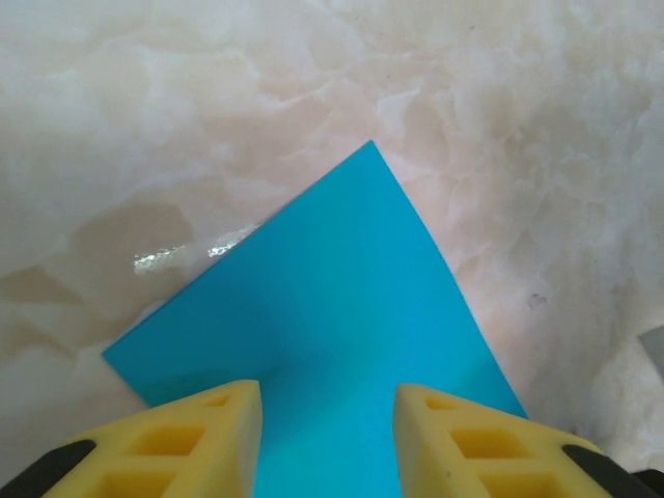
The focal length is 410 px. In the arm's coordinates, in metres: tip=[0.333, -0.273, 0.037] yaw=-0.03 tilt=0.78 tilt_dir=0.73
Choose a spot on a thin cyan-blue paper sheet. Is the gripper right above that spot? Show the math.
Thin cyan-blue paper sheet: pixel (335, 306)
Spot straight below the gripper: (285, 382)
Error right in the picture: about 0.016 m
Error up in the picture: about 0.021 m
Picture right, in the arm's axes = (cos(yaw), sin(yaw)) = (cos(-0.03), sin(-0.03)) = (1.000, -0.030)
Picture up, in the arm's axes = (-sin(yaw), cos(yaw)) = (0.030, 1.000)
Move = error right * picture right + error up * picture up = 0.016 * (1.000, -0.030) + 0.021 * (0.030, 1.000) = (0.017, 0.021) m
New position = tip + move = (0.333, -0.273) + (0.017, 0.021) = (0.350, -0.252) m
Distance to move = sqrt(0.017^2 + 0.021^2) = 0.027 m
Lined up (within 0.02 m)? 0.027 >= 0.02, so no
